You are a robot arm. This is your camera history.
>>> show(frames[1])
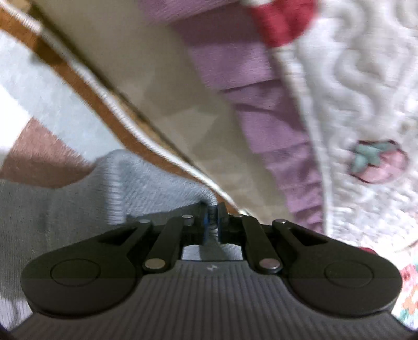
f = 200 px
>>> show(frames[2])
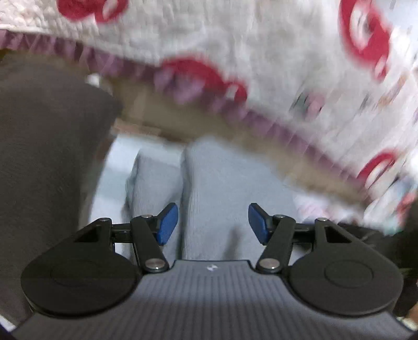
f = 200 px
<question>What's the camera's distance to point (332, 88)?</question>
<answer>33.9 cm.</answer>
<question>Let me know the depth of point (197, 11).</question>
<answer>25.7 cm.</answer>
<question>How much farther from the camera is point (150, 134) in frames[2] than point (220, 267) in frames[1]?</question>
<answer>32.0 cm.</answer>
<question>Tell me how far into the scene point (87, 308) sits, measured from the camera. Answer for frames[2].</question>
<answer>3.6 cm.</answer>
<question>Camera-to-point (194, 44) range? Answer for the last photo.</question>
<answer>28.9 cm.</answer>
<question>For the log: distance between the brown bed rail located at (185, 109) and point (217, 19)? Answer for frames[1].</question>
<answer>10.5 cm.</answer>
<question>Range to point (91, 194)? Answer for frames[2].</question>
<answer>22.7 cm.</answer>
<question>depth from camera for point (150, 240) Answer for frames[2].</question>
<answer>7.5 cm.</answer>
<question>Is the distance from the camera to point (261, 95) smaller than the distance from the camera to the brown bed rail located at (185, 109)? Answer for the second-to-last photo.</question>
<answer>Yep.</answer>
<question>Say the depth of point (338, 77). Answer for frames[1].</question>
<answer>13.4 cm.</answer>
